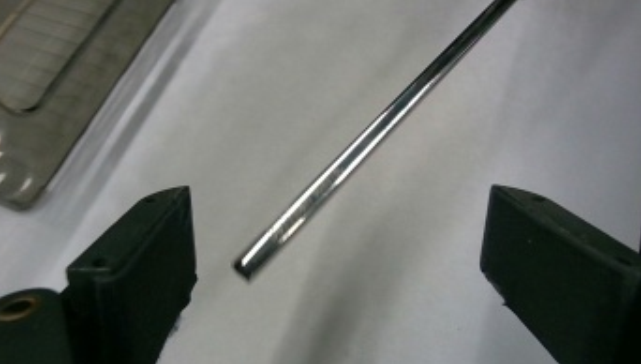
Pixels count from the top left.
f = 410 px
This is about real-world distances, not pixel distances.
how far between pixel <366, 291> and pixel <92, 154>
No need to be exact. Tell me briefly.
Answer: My estimate is 14 centimeters.
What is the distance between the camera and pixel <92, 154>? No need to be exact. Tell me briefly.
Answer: The depth is 19 centimeters.
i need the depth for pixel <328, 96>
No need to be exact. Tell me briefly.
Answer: The depth is 19 centimeters.
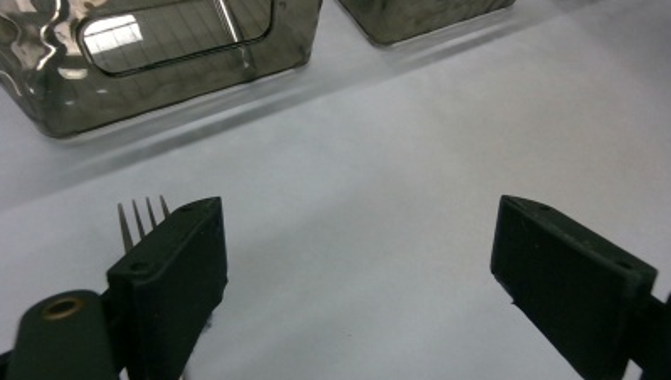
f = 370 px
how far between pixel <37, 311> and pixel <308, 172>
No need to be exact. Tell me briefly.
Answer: My estimate is 14 centimeters.
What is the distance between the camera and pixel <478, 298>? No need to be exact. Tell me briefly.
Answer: The depth is 18 centimeters.
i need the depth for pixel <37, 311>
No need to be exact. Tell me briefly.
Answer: The depth is 6 centimeters.
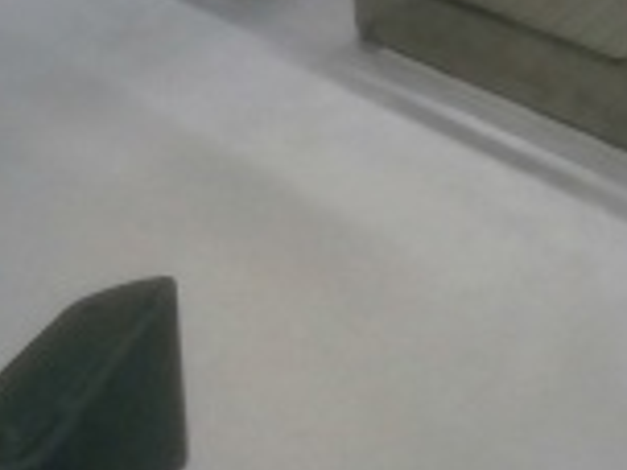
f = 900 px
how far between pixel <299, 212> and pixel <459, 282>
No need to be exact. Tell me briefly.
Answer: My estimate is 6 centimeters.
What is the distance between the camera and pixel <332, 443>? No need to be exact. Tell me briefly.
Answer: The depth is 21 centimeters.
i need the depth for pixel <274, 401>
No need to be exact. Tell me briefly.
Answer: The depth is 22 centimeters.
